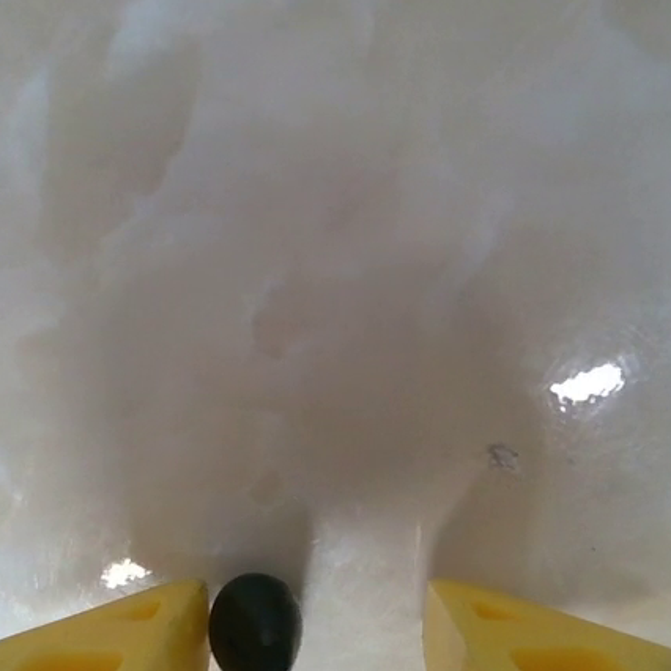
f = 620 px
* **tool tip to the black earbud (centimetres):** 1.1
